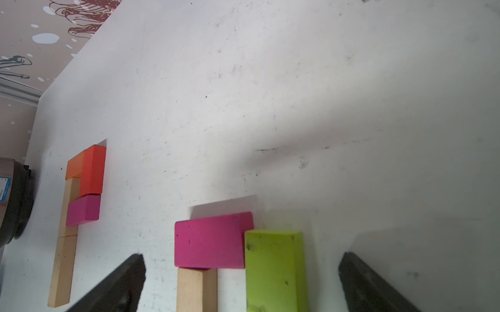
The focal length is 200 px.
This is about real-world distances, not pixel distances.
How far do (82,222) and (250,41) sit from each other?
0.928 ft

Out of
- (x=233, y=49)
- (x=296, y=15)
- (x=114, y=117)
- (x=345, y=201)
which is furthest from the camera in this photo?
(x=114, y=117)

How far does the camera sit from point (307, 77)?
0.13 m

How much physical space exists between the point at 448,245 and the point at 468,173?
0.093 feet

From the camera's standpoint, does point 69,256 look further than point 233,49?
Yes

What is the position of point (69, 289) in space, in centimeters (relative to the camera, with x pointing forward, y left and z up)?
(24.9, 23.1, -15.8)

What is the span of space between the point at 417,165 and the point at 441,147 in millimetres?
11

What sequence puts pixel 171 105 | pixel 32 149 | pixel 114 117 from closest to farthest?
pixel 171 105 → pixel 114 117 → pixel 32 149

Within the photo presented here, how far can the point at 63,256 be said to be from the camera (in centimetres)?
25.1

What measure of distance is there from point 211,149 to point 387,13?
5.41 inches

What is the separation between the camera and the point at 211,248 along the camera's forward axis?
128mm

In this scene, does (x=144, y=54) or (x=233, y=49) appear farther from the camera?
(x=144, y=54)

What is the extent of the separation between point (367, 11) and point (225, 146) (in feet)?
0.39

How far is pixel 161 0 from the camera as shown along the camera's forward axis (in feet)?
0.85

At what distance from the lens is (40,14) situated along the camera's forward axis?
38.9cm

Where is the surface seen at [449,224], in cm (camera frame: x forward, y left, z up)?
(8.6, -8.2, -2.6)

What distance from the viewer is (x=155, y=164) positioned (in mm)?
201

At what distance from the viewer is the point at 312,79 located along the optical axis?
5.01 inches

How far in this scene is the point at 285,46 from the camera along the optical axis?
0.466 feet

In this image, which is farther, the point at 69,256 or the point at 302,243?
the point at 69,256

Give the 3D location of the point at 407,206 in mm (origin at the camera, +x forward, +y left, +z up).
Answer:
(94, -71, -21)

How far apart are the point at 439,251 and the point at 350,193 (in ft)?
0.12

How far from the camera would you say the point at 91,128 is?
0.31 metres
